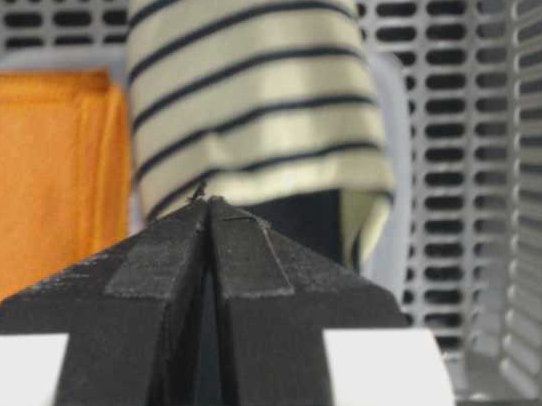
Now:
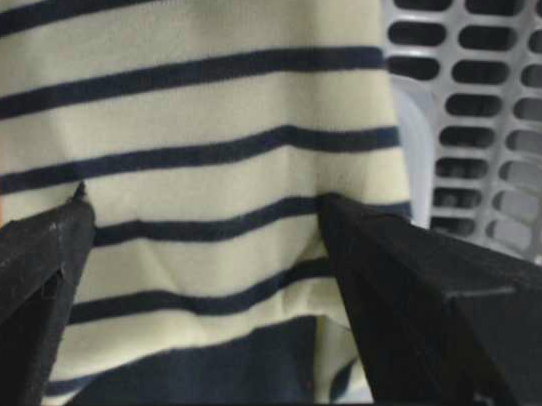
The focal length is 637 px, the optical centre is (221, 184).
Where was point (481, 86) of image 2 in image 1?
[446, 116]
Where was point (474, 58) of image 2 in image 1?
[437, 97]
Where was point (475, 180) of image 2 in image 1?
[457, 188]
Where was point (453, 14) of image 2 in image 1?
[416, 68]
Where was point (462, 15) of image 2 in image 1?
[423, 68]
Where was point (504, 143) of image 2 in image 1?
[472, 157]
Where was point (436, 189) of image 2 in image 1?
[430, 202]
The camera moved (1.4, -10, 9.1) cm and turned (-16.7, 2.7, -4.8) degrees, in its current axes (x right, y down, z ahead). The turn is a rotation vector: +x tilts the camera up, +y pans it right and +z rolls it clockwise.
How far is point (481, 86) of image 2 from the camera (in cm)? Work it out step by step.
In image 1: (446, 116)
Lens distortion: small
Without the rotation = (446, 116) rotated by (16.7, -2.7, 4.8) degrees = (441, -61)
Shift in y = -61 - 86 = -147 px
Pixels from centre = -61 - 184 = -245 px
Depth = (focal length × move down - pixels from centre × move ahead) / shift = (637 × (-10) - (-245) × 9.1) / (-147) = (-6370 - (-2229.5)) / (-147) = -4140.5 / (-147) = 28.2 cm
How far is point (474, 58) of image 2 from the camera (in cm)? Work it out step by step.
In image 1: (437, 97)
Lens distortion: small
Without the rotation = (437, 97) rotated by (16.7, -2.7, 4.8) degrees = (435, -83)
Shift in y = -83 - 58 = -141 px
Pixels from centre = -83 - 184 = -267 px
Depth = (focal length × move down - pixels from centre × move ahead) / shift = (637 × (-10) - (-267) × 9.1) / (-141) = (-6370 - (-2429.7)) / (-141) = -3940.3 / (-141) = 27.9 cm
